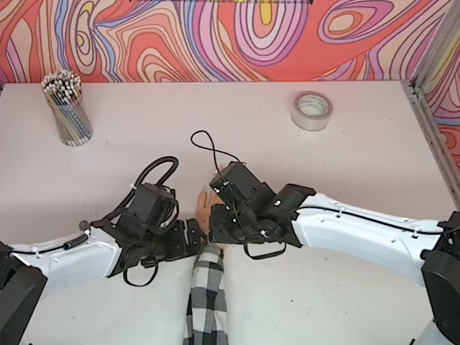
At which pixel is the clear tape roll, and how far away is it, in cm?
(311, 111), 116.2 cm
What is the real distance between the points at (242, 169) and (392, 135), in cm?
62.1
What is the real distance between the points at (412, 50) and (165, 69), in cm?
67.0
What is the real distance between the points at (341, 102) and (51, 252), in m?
0.909
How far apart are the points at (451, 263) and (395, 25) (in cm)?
83.3
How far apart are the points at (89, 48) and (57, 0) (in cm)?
15.9
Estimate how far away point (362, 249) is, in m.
0.539
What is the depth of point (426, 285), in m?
0.463
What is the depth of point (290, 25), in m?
1.142
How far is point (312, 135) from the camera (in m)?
1.126
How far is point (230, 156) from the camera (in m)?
0.801
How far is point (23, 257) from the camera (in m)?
0.496
